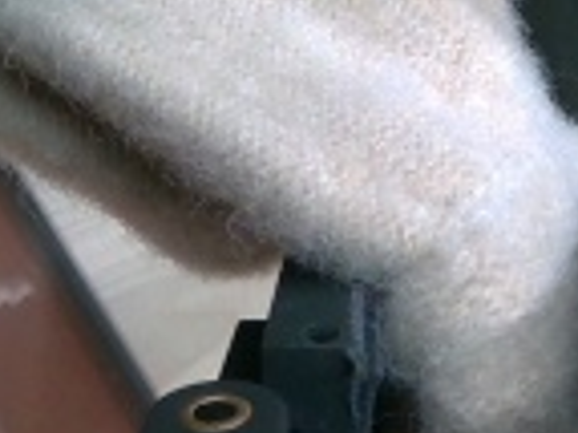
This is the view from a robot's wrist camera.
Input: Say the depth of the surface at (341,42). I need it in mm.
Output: 102 mm
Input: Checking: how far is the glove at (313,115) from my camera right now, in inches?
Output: 3.9 in
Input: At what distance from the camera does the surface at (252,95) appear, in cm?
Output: 10.0 cm
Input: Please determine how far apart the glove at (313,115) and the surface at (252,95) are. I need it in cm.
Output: 0.7 cm
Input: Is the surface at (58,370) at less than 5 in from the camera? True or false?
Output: False
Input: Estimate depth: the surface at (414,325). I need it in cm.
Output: 9.6 cm
